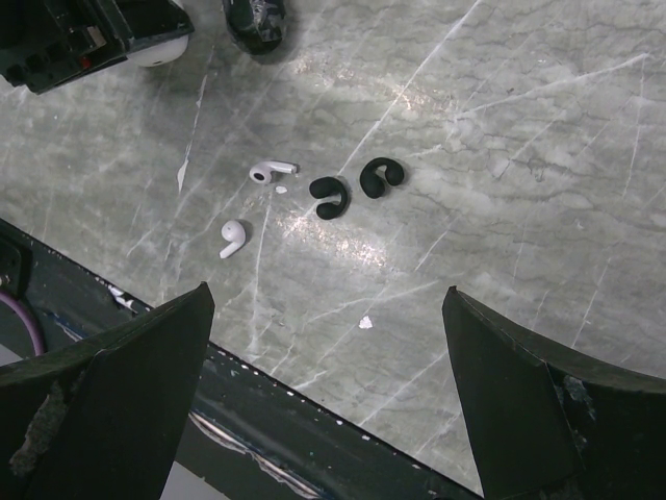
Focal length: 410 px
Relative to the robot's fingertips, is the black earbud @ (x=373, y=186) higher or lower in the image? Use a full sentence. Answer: In the image, the black earbud @ (x=373, y=186) appears higher than the robot's fingertips.
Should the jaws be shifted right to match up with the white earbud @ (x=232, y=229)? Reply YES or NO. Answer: NO.
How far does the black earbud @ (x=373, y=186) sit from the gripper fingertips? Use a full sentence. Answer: The gap from the gripper tips to the black earbud @ (x=373, y=186) is around 114 mm.
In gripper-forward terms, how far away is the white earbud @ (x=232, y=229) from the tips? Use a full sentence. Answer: Looking down the gripper's axis, the fingertips are behind the white earbud @ (x=232, y=229) by 112 mm.
